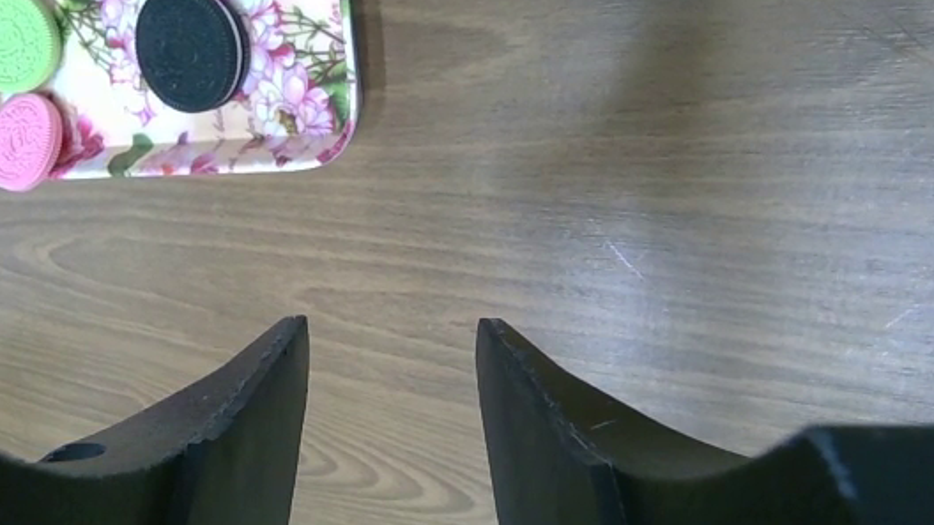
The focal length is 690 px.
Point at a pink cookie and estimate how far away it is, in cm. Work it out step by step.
Pixel: (25, 131)
Opposite edges: (11, 190), (34, 96)
Size in the image = √((34 - 11)² + (190 - 96)²) = 97 px
Physical size ≈ 4.3 cm
Depth = focal length × physical size / size in the image = 690 × 4.3 / 97 = 30.6 cm
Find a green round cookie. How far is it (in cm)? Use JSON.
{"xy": [6, 34], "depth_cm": 28.9}
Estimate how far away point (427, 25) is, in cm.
22.3
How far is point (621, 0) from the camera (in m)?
0.195
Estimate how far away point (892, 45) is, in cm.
16.9
